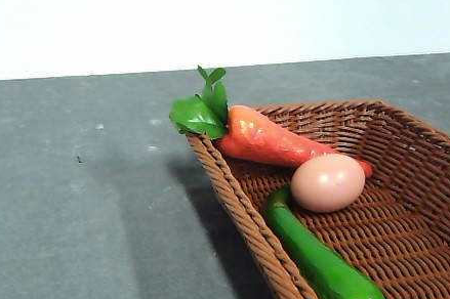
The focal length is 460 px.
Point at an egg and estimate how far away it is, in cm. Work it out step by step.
Position in the image: (327, 183)
Edge pixels: (318, 156), (336, 210)
Span in pixels = √((336 − 318)² + (210 − 156)²) = 57 px
True span ≈ 4.5 cm
Distance from the camera = focal length × true span ÷ span in pixels = 460 × 4.5 ÷ 57 = 36.3 cm
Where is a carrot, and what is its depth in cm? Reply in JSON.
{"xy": [245, 133], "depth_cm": 37.6}
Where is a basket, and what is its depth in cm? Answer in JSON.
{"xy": [409, 232], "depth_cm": 35.8}
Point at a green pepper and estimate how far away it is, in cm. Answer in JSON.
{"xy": [344, 291], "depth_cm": 26.0}
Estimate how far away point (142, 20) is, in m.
0.701
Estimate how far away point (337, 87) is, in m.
0.669
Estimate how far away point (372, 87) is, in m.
0.667
